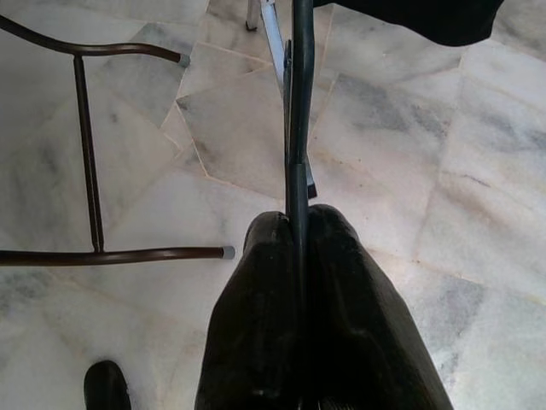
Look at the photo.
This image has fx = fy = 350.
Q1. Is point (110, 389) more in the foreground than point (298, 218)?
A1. no

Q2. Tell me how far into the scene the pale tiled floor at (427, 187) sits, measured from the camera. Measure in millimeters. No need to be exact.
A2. ~701 mm

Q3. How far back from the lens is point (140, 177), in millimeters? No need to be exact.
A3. ~741 mm

